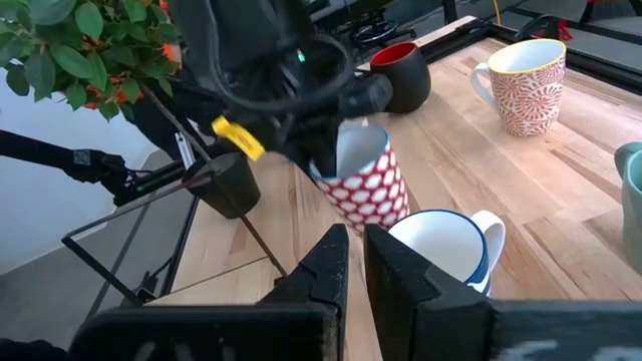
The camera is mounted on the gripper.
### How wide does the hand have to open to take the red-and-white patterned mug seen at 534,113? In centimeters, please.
roughly 11.7 centimeters

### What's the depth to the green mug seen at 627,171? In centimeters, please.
It's about 24.8 centimeters away.

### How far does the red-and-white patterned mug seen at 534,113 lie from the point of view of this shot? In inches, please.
I'd say 16.6 inches.

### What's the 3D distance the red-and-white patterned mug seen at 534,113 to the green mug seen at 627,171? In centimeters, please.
It comes to 19.6 centimeters.

